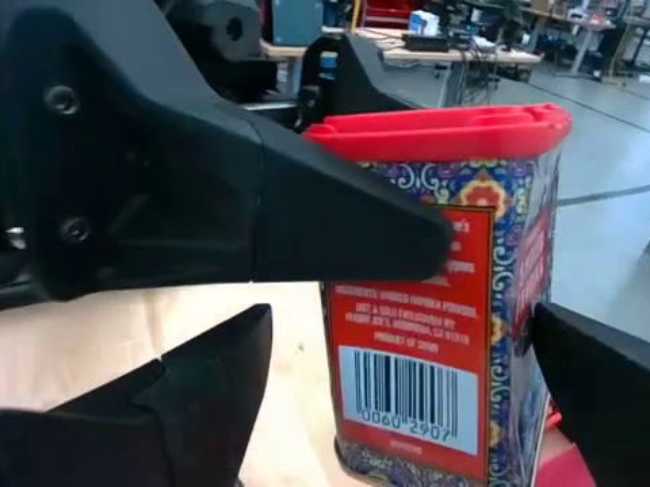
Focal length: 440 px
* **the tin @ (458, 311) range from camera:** 0.08 meters.
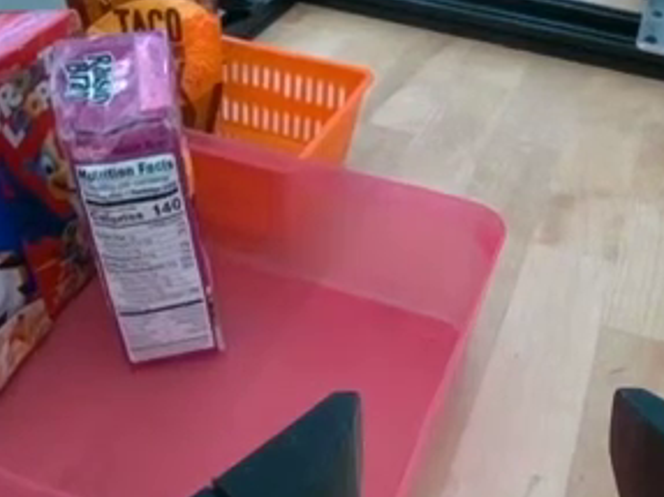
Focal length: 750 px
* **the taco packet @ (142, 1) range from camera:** 0.41 meters.
